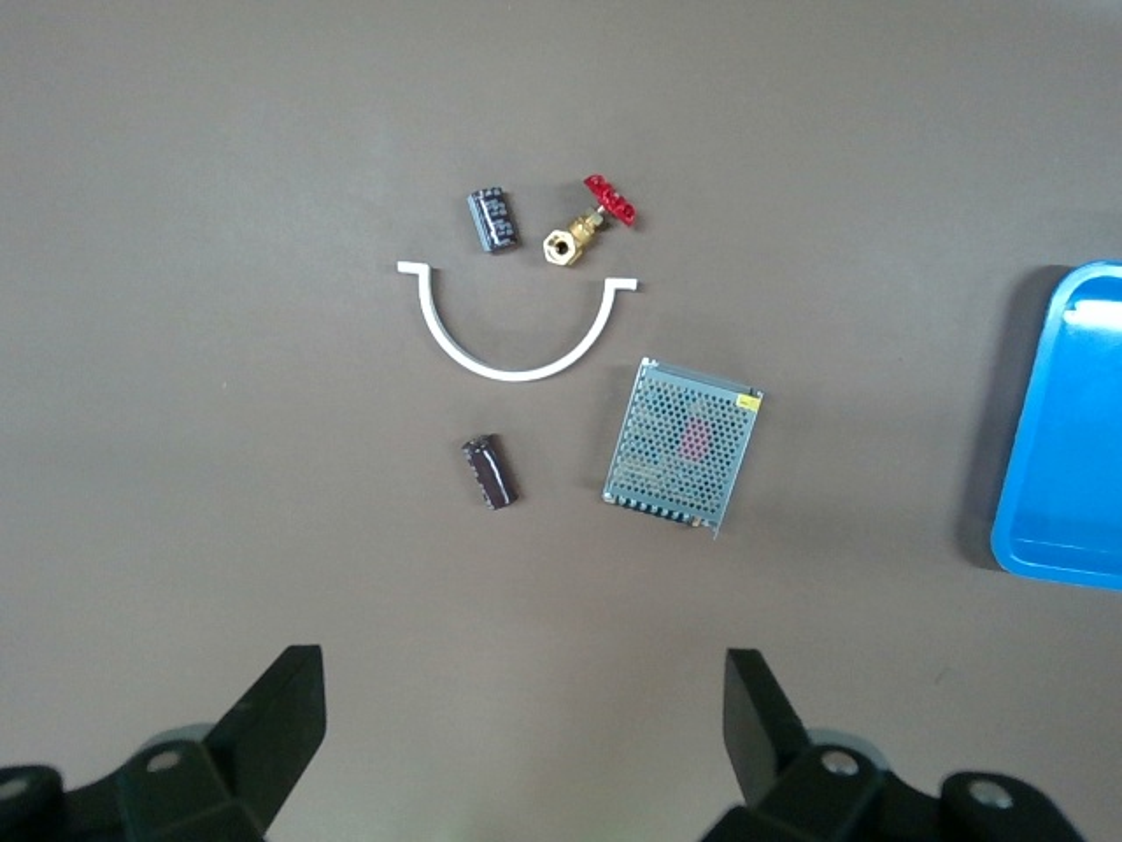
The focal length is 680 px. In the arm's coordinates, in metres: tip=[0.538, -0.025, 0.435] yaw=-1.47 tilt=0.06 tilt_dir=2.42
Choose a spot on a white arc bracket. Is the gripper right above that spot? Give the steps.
White arc bracket: at (614, 285)
Where the gripper would land: (576, 435)
Error right in the picture ≈ 0.035 m
Error up in the picture ≈ 0.127 m
Picture right, in the arm's axes = (cos(yaw), sin(yaw)) = (cos(-1.47), sin(-1.47)) = (0.101, -0.995)
Picture up, in the arm's axes = (-sin(yaw), cos(yaw)) = (0.995, 0.101)
Move = error right × picture right + error up × picture up = 0.035 × (0.101, -0.995) + 0.127 × (0.995, 0.101) = (0.130, -0.022) m
New position = tip + move = (0.538, -0.025) + (0.130, -0.022) = (0.668, -0.047) m
Length of the move = √(0.130² + (-0.022)²) = 0.132 m
Lined up (within 0.02 m)? 0.132 ≥ 0.02, so no
